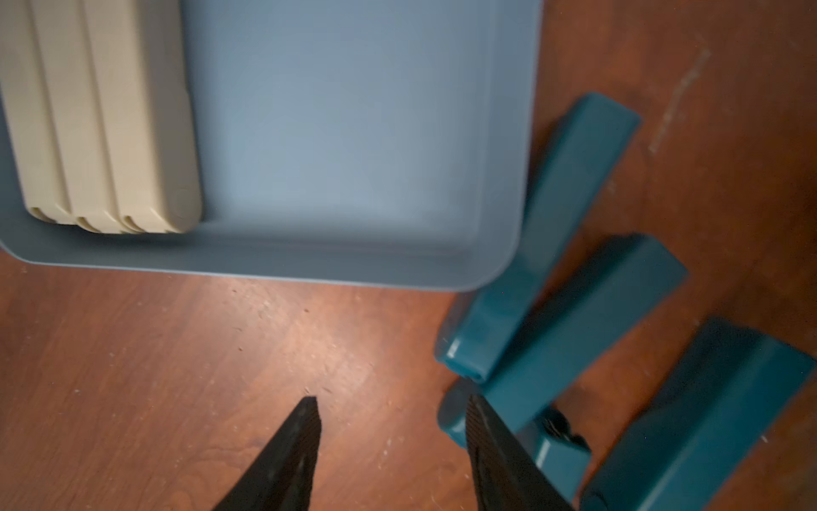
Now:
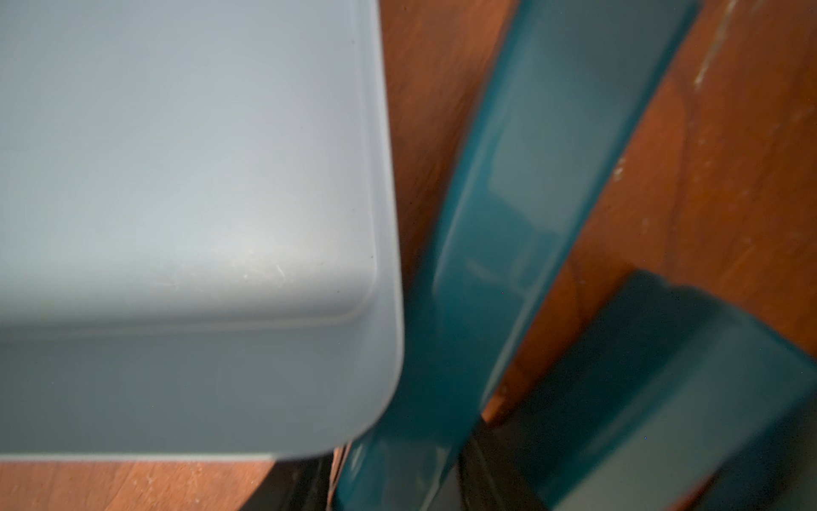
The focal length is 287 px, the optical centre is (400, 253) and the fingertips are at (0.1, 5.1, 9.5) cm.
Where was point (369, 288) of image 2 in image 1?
[469, 239]
